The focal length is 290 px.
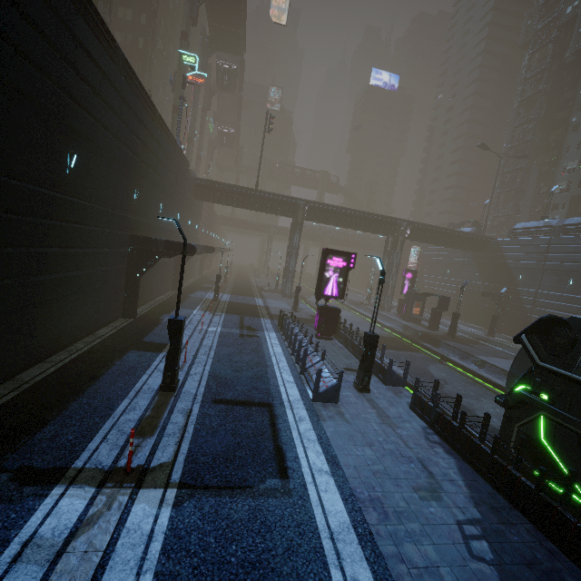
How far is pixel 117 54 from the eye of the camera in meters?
13.2

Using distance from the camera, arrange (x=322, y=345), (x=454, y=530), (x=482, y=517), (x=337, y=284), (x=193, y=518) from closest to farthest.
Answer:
(x=193, y=518) → (x=454, y=530) → (x=482, y=517) → (x=322, y=345) → (x=337, y=284)

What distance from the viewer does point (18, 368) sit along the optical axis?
31.0ft

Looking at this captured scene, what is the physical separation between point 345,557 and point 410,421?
6.20 metres

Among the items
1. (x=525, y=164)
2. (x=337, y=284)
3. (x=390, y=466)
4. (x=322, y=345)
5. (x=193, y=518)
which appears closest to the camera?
(x=193, y=518)

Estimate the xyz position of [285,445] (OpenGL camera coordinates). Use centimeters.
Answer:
(-14, -423, -794)

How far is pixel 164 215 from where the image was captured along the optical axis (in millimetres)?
23719

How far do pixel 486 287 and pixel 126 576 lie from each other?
45.7 m

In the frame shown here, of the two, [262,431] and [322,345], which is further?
[322,345]

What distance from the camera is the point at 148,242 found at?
16641 millimetres

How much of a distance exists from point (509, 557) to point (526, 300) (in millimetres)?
36519

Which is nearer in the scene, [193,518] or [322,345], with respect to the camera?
[193,518]

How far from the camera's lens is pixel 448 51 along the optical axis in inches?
3130

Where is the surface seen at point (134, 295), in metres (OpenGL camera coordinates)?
(-9.15, -0.29, -17.08)

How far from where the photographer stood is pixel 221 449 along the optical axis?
24.1ft

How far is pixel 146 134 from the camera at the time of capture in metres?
16.9

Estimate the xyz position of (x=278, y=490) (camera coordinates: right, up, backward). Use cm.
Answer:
(-27, -438, -636)

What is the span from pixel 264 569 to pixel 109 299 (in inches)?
582

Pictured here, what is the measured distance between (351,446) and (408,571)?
3.34m

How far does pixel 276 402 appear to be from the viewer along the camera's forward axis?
10164 millimetres

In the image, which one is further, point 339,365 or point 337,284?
point 337,284

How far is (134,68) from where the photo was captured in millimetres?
38625

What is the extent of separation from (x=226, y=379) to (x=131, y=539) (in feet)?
21.2
